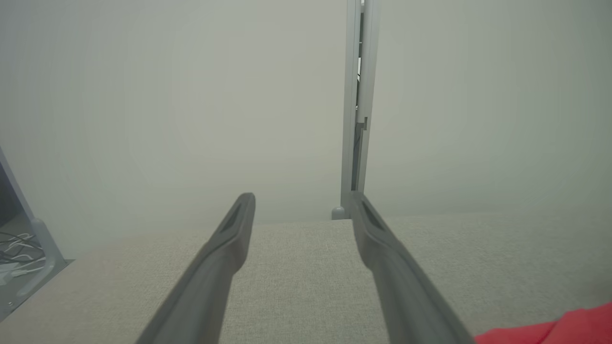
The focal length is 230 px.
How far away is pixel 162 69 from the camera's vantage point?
597mm

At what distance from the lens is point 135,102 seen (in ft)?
2.04

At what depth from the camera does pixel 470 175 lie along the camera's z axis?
2.350 feet

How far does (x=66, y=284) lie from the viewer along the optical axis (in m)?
0.30

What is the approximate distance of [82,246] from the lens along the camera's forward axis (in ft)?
2.54

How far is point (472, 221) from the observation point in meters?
0.41

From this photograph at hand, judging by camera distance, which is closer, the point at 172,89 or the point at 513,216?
the point at 513,216

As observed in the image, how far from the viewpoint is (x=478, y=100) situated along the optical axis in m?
0.64

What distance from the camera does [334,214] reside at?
2.464 ft

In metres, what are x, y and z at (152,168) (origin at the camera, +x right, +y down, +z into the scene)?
(-0.455, -0.035, 0.686)

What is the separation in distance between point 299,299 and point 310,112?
0.50m

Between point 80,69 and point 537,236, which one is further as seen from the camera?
point 80,69

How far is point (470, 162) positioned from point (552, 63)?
33.7 centimetres

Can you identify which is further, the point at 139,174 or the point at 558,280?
the point at 139,174

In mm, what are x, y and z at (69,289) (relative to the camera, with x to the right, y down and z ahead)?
(-315, 146, 293)

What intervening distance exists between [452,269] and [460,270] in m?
0.01

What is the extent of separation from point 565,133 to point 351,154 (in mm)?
655

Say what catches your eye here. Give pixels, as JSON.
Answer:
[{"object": "garment", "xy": [550, 330]}]
